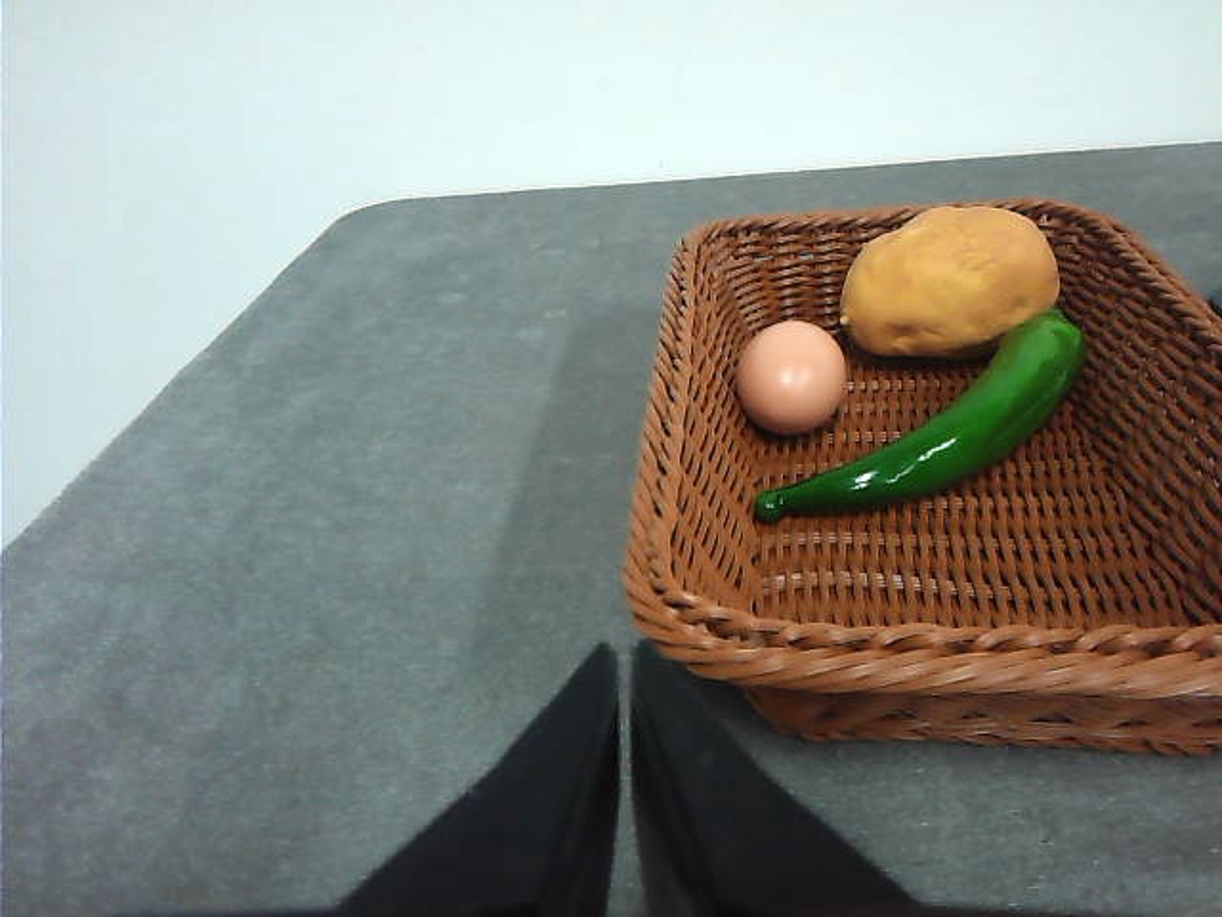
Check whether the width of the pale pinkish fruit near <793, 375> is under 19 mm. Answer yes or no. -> no
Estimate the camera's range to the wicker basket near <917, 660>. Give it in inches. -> 7.5 in
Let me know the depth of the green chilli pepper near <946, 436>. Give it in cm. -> 30.5 cm
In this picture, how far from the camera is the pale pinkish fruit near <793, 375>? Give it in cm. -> 33.2 cm
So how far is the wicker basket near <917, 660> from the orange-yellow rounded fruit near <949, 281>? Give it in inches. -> 8.3 in
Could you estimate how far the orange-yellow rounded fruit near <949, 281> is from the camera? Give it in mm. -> 352 mm
